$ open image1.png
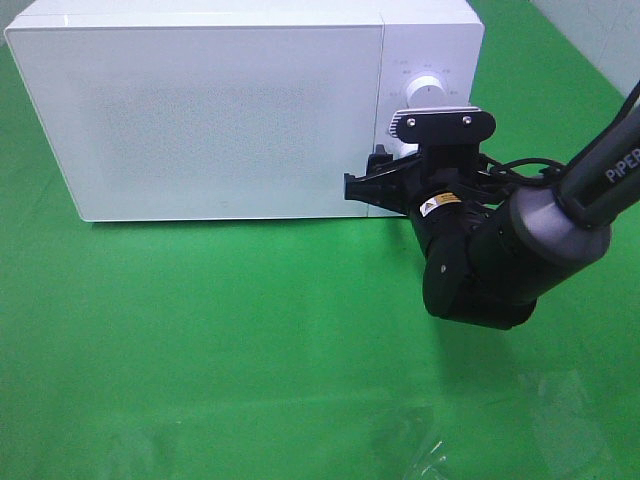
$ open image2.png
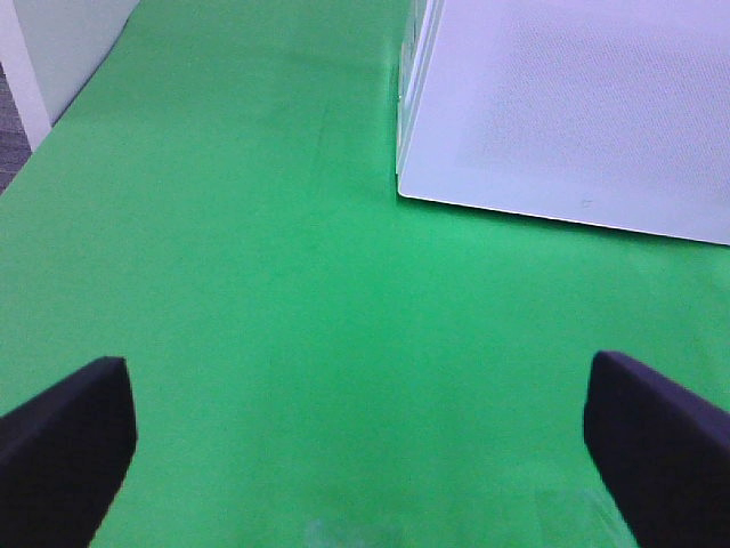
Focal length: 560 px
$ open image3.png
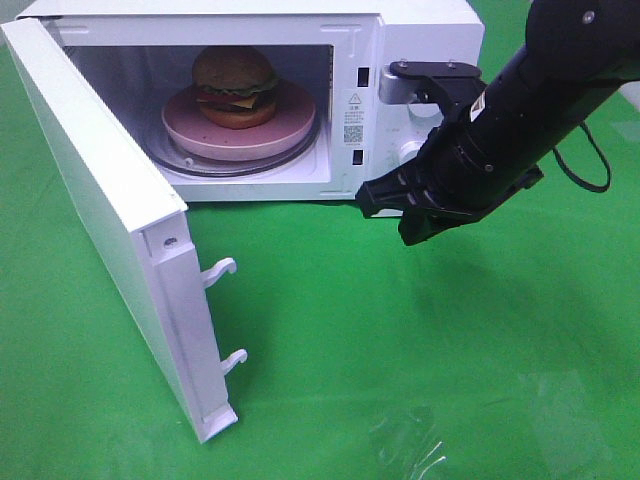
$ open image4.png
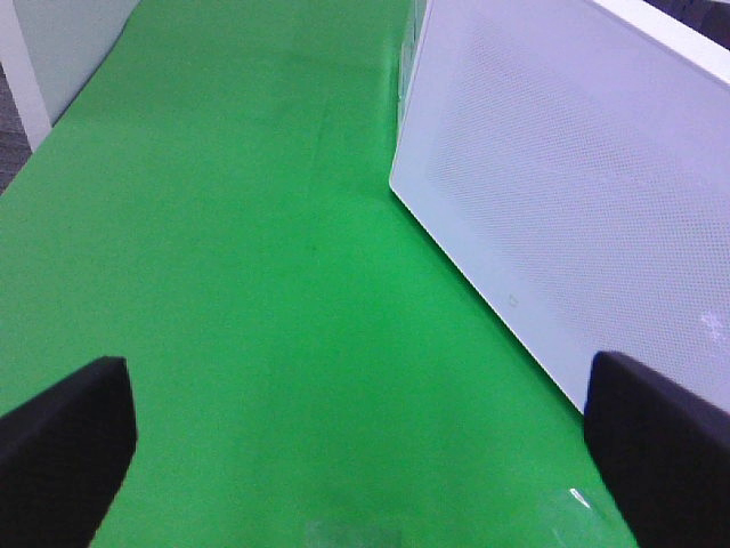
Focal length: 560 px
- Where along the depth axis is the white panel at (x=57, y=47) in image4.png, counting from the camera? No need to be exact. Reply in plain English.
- The z-distance from the camera to the white panel at (x=57, y=47) in image4.png is 22 in.
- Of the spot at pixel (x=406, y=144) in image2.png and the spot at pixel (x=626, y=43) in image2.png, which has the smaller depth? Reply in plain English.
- Of the spot at pixel (x=406, y=144) in image2.png and the spot at pixel (x=626, y=43) in image2.png, the camera is closer to the spot at pixel (x=626, y=43) in image2.png.
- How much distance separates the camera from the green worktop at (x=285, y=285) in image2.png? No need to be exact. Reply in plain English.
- The distance between the lens and the green worktop at (x=285, y=285) in image2.png is 18 in.
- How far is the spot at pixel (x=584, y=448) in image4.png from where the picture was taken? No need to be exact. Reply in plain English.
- In camera coordinates, the spot at pixel (x=584, y=448) in image4.png has a depth of 15 in.
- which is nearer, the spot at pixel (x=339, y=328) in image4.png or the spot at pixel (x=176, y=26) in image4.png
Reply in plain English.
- From the camera's viewpoint, the closer of the spot at pixel (x=339, y=328) in image4.png and the spot at pixel (x=176, y=26) in image4.png is the spot at pixel (x=339, y=328) in image4.png.
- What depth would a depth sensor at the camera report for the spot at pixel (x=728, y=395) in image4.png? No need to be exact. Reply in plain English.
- Along the camera's viewing axis, the spot at pixel (x=728, y=395) in image4.png is 12 in out.
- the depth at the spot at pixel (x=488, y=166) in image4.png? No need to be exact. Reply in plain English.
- From the lens, the spot at pixel (x=488, y=166) in image4.png is about 16 in away.
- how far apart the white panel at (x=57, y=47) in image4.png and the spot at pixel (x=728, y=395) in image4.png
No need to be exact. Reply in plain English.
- The straight-line distance between the white panel at (x=57, y=47) in image4.png and the spot at pixel (x=728, y=395) in image4.png is 24 in.
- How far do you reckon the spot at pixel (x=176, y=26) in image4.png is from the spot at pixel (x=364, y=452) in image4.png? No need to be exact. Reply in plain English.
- The segment joining the spot at pixel (x=176, y=26) in image4.png and the spot at pixel (x=364, y=452) in image4.png has a length of 23 in.
